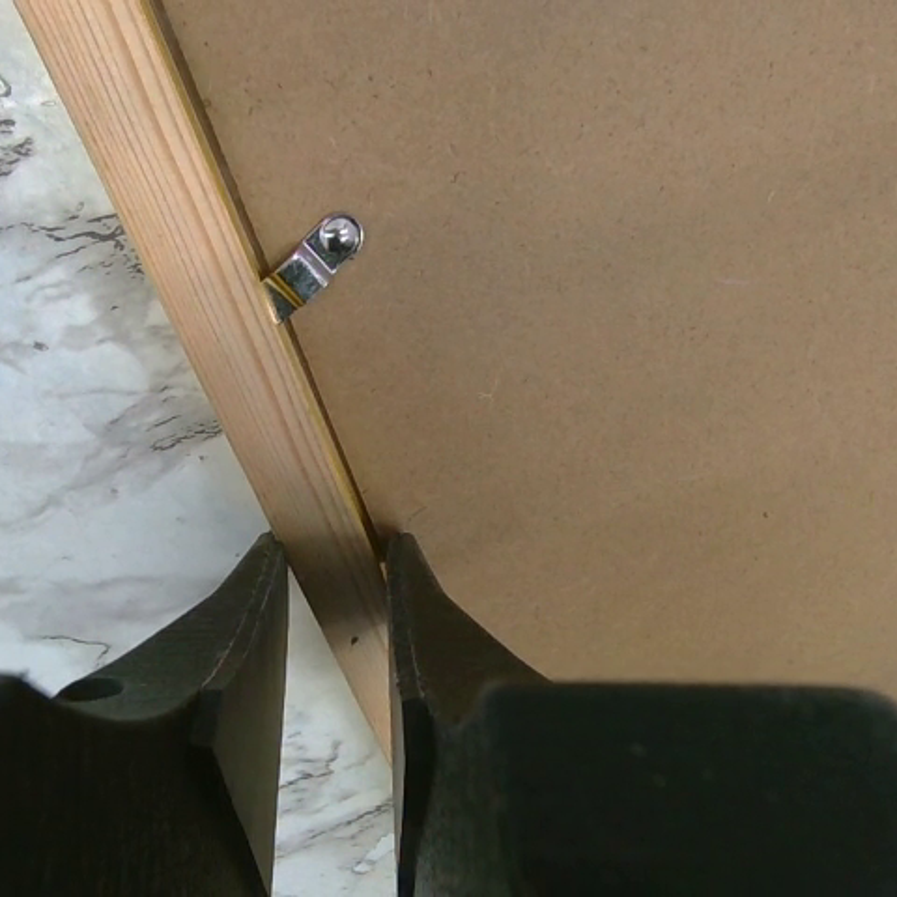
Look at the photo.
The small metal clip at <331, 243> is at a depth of 12.3 centimeters.
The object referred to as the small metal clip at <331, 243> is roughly 2.0 centimeters long.
